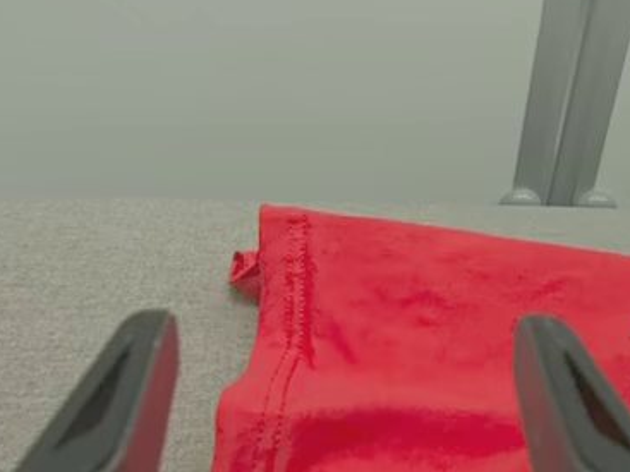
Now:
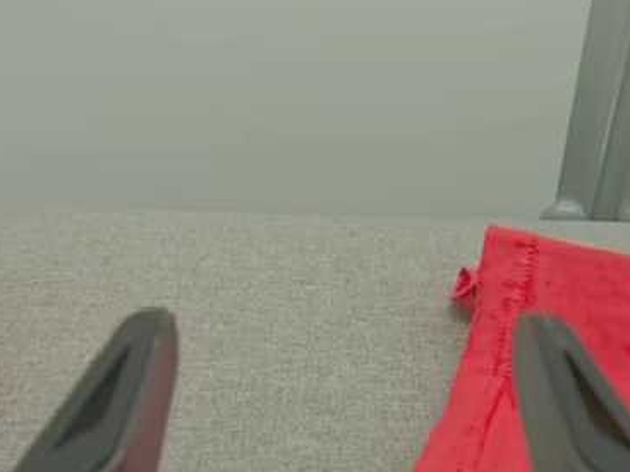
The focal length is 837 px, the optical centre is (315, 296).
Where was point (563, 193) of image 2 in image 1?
[520, 180]
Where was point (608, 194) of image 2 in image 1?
[563, 182]
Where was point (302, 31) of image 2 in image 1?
[264, 23]
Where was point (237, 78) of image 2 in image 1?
[201, 69]
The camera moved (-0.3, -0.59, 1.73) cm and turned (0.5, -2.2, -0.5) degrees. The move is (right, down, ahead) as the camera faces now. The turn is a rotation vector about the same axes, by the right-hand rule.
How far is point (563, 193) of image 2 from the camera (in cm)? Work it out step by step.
Match in image 1: (520, 180)
Lens distortion: small
Without the rotation = (520, 180) rotated by (-0.5, 2.2, 0.5) degrees = (555, 188)
Shift in x = 555 - 563 = -8 px, too small to triangulate
Depth: about 72.6 cm
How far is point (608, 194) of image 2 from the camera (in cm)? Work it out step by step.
Match in image 1: (563, 182)
Lens distortion: small
Without the rotation = (563, 182) rotated by (-0.5, 2.2, 0.5) degrees = (599, 190)
Shift in x = 599 - 608 = -9 px, too small to triangulate
Depth: about 72.8 cm
